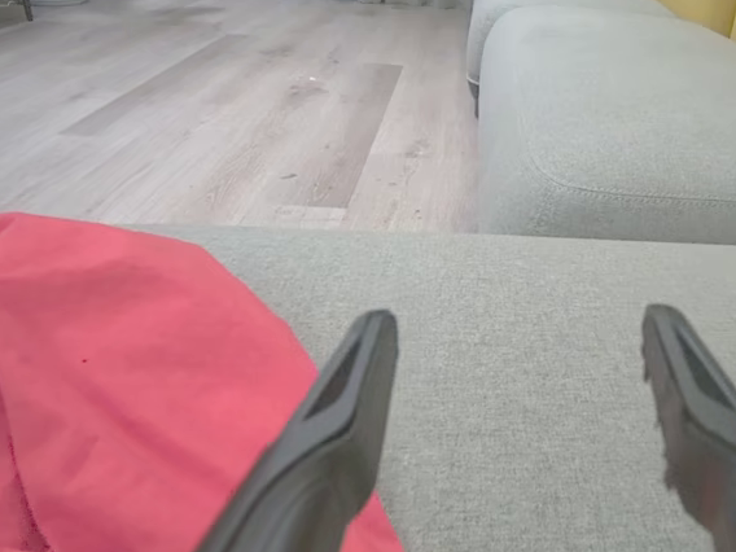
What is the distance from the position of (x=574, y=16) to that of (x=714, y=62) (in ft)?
1.39

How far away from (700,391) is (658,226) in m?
0.56

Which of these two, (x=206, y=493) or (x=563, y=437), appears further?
(x=563, y=437)

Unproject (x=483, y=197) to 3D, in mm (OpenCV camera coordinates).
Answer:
(151, -103, 818)

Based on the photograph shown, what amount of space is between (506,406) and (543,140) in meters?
0.49

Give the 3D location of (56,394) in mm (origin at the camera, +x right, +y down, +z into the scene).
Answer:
(-102, 40, 237)

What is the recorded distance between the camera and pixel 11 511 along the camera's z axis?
22.8 centimetres

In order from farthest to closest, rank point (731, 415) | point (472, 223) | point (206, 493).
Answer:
1. point (472, 223)
2. point (206, 493)
3. point (731, 415)

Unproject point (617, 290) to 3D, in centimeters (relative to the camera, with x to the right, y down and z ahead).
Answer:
(14.5, 0.9, 35.1)

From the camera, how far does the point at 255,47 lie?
2490 millimetres

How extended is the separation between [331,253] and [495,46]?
103.0cm

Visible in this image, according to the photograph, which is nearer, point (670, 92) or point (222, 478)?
point (222, 478)

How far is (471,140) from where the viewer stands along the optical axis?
5.451 feet

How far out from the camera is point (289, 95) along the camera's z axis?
1.97 meters

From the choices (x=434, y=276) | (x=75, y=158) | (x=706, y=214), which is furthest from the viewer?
(x=75, y=158)

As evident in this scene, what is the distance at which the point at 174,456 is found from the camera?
231 millimetres

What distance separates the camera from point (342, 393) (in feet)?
0.30

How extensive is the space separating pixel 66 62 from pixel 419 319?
7.376 feet

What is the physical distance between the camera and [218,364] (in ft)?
0.87

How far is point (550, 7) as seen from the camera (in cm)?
142.8

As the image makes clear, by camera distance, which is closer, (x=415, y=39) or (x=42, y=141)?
(x=42, y=141)

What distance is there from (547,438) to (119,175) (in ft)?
4.45

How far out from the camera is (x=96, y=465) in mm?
220
